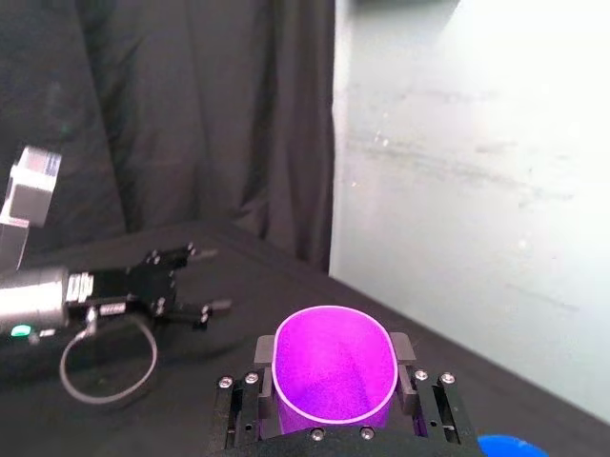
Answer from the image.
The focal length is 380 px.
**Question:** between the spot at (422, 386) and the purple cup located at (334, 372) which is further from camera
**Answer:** The purple cup located at (334, 372).

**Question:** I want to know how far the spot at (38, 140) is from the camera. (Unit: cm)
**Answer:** 64.3 centimetres.

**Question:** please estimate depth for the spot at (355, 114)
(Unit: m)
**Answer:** 0.867 metres.

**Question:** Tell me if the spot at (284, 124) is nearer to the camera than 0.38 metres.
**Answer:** No.

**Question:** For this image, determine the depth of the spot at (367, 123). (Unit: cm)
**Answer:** 84.7 centimetres.

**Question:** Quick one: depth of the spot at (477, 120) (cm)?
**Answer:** 66.7 centimetres.

